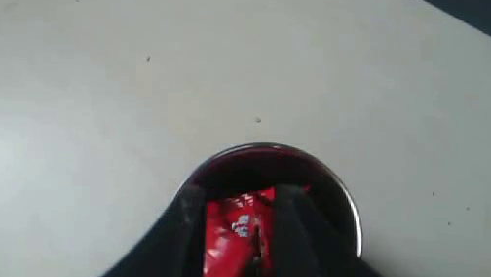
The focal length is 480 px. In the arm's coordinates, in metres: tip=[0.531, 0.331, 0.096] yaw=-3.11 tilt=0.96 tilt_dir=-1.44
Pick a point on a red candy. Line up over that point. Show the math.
Red candy: pixel (227, 259)
Where the gripper would land: (255, 256)
Error right in the image: about -0.008 m
Error up in the image: about -0.002 m
Image right, in the arm's axes = (cos(yaw), sin(yaw)) = (cos(-3.11), sin(-3.11)) = (-1.000, -0.032)
Image up, in the arm's axes = (-sin(yaw), cos(yaw)) = (0.032, -1.000)
Move = error right * image right + error up * image up = -0.008 * (-1.000, -0.032) + (-0.002) * (0.032, -1.000) = (0.008, 0.002) m
Goal = tip + move = (0.531, 0.331) + (0.008, 0.002) = (0.539, 0.333) m
Distance to move = sqrt(0.008^2 + 0.002^2) = 0.008 m
Lined up before the move (within 0.02 m)? 0.008 < 0.02, so yes
